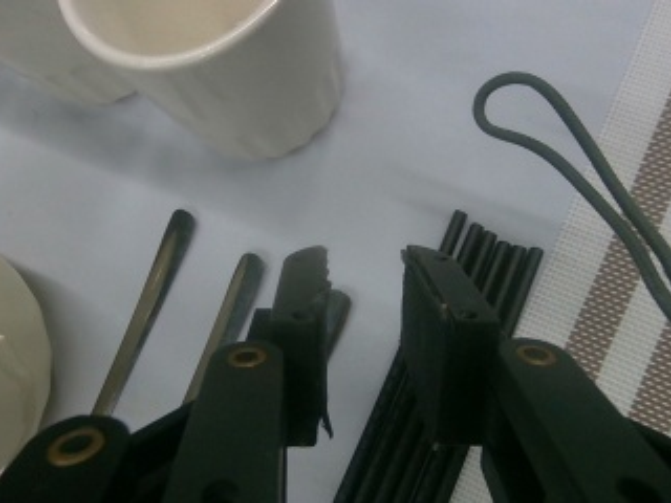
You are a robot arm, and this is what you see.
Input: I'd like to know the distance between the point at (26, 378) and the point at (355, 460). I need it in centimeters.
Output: Roughly 10.6 centimeters.
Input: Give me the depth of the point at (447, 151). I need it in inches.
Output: The point at (447, 151) sits about 6.1 inches away.
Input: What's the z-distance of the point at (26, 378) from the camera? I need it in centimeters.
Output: Around 13.8 centimeters.
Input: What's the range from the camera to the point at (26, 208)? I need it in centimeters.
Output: Depth: 17.8 centimeters.
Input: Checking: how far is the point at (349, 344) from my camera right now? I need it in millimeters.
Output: Approximately 150 millimeters.
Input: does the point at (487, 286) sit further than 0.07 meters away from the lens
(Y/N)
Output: Y.
